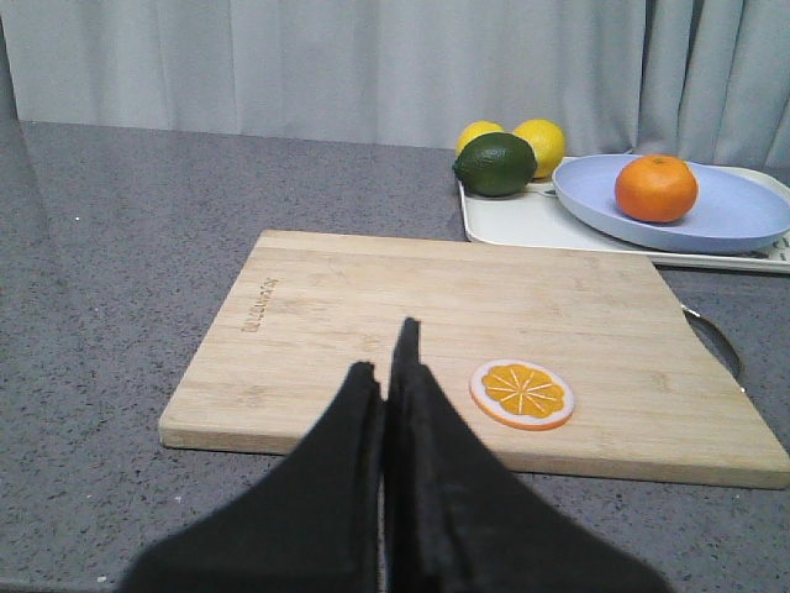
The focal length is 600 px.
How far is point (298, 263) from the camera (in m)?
0.471
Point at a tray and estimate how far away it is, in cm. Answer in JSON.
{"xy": [531, 219], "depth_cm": 61.4}
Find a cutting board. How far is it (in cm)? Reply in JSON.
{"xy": [316, 303], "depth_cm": 42.4}
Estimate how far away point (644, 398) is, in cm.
35.4
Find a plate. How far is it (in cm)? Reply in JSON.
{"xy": [736, 216], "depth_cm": 62.7}
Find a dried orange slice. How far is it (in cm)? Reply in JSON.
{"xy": [525, 395], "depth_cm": 34.3}
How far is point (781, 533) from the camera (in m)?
0.294
